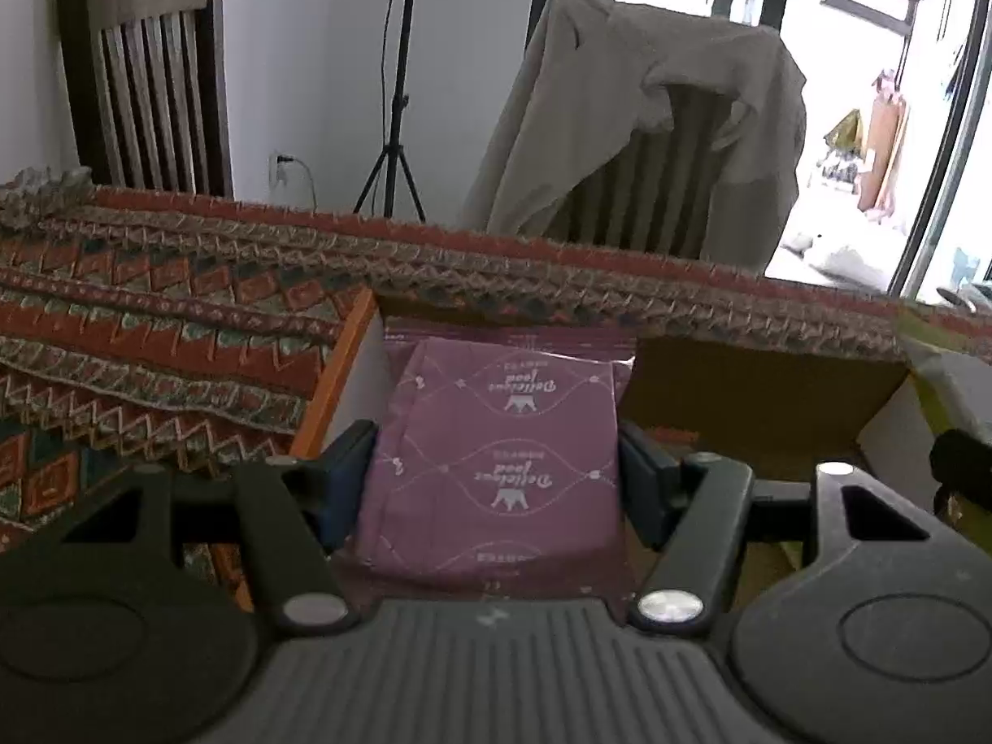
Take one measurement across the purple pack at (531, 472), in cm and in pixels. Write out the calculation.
Real span ~ 5.2 cm
Endpoints: (374, 457), (617, 481)
Span in pixels = sqrt((617 - 374)**2 + (481 - 457)**2) = 244 px
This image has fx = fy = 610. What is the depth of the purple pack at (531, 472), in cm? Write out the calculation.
Depth = focal length * real span / span in pixels = 610 * 5.2 / 244 = 13.0 cm
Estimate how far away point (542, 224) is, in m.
1.08
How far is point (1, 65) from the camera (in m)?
0.46
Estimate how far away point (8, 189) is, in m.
0.48
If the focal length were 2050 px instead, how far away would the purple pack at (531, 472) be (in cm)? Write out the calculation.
Depth = focal length * real span / span in pixels = 2050 * 5.2 / 244 = 43.7 cm
